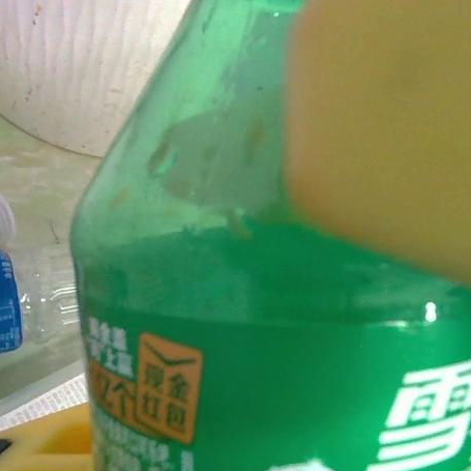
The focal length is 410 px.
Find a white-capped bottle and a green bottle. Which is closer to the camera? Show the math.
White-capped bottle: at (8, 299), depth ≈ 23.2 cm
Green bottle: at (347, 408), depth ≈ 4.4 cm
Comparison: 4.4 < 23.2
Closer: green bottle
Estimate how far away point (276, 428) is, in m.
0.04
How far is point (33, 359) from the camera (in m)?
0.27
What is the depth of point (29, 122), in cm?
36.7
